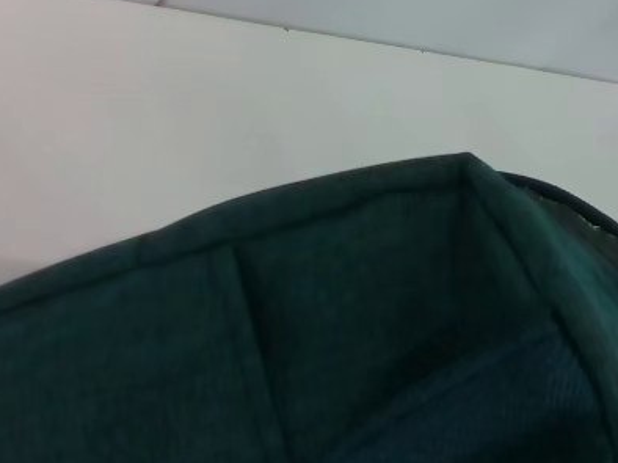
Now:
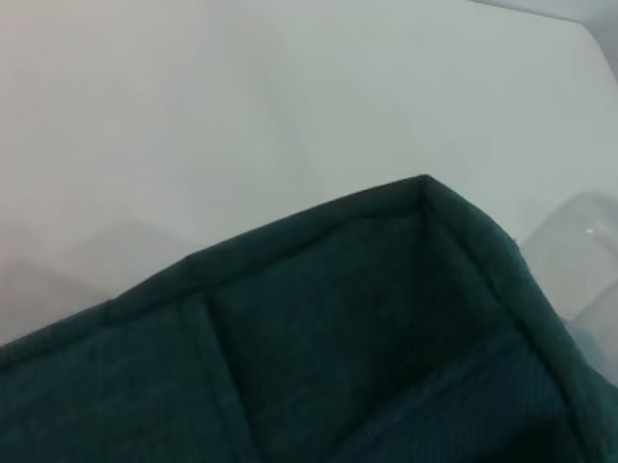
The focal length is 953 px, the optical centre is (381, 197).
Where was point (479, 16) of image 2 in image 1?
[544, 84]
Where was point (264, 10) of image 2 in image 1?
[349, 84]
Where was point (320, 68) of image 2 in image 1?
[398, 135]
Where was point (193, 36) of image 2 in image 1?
[289, 110]
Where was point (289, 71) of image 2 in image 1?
[371, 138]
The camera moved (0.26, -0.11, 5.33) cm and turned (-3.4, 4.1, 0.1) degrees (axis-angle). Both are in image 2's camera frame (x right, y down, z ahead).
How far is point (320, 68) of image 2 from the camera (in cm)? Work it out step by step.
Same point in image 1: (398, 135)
Lens distortion: small
Without the rotation = (398, 135) rotated by (3.4, -4.1, -0.1) degrees = (329, 78)
Parallax in y = 78 − 68 = 10 px
Pixels from centre = 78 − 197 = -119 px
Depth = (focal length × move down − pixels from centre × move ahead) / parallax = (953 × (-0.11) − (-119) × 5.33) / 10 = (-104.83 − (-634.27)) / 10 = 529.44 / 10 = 52.9 cm
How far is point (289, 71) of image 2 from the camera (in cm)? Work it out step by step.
Same point in image 1: (371, 138)
Lens distortion: small
Without the rotation = (371, 138) rotated by (3.4, -4.1, -0.1) degrees = (302, 81)
Parallax in x = 302 − 289 = 13 px
Pixels from centre = 302 − 381 = -79 px
Depth = (focal length × move right − pixels from centre × move ahead) / parallax = (953 × 0.26 − (-79) × 5.33) / 13 = (247.78 − (-421.07)) / 13 = 668.85 / 13 = 51.5 cm
